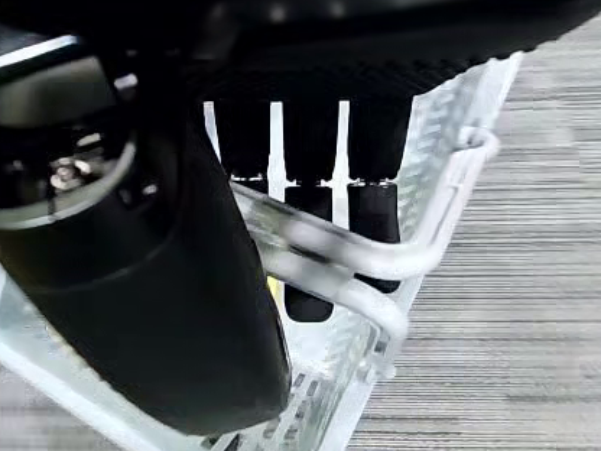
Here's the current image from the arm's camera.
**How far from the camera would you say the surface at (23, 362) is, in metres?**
roughly 0.324 m

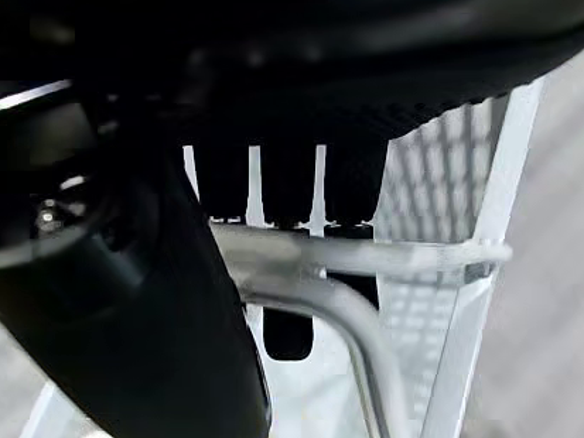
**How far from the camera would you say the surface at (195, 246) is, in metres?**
roughly 0.065 m

